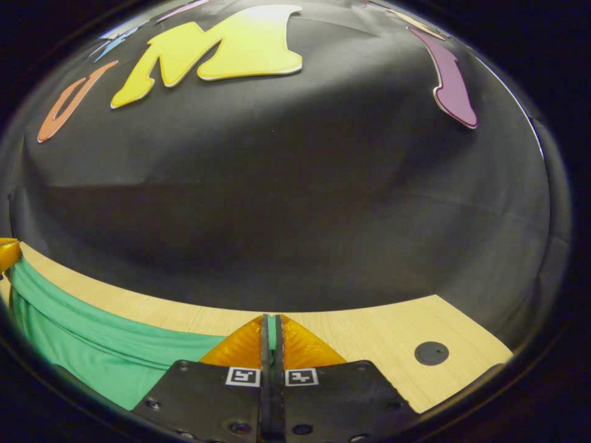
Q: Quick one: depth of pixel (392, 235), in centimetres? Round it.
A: 25 centimetres or so.
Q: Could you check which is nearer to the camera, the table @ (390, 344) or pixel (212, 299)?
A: The table @ (390, 344) sits closer.
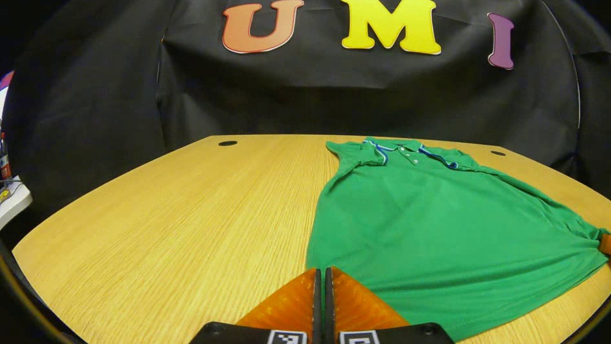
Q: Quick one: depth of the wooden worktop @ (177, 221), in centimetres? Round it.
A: 20 centimetres or so.
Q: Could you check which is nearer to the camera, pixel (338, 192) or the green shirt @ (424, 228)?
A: The green shirt @ (424, 228) sits closer.
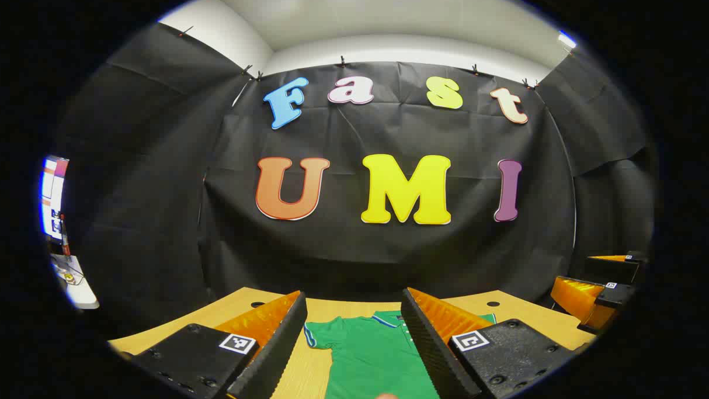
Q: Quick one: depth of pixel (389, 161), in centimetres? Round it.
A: 70 centimetres or so.
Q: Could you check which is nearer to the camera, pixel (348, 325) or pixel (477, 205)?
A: Pixel (348, 325) sits closer.
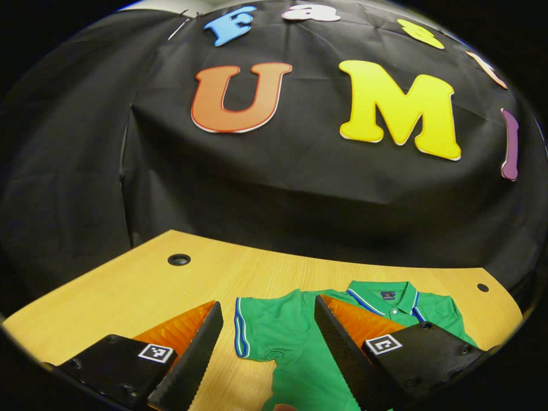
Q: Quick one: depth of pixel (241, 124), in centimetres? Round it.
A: 44 centimetres or so.
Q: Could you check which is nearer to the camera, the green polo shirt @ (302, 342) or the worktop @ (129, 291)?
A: The green polo shirt sits closer.
